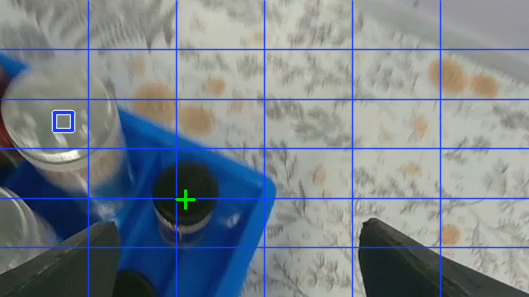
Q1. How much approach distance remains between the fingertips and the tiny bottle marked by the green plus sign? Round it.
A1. 0.10 m

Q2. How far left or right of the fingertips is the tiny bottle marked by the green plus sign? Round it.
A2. left by 0.04 m

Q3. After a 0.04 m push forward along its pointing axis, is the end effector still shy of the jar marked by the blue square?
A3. yes

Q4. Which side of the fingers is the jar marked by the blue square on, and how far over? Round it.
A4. left by 0.10 m

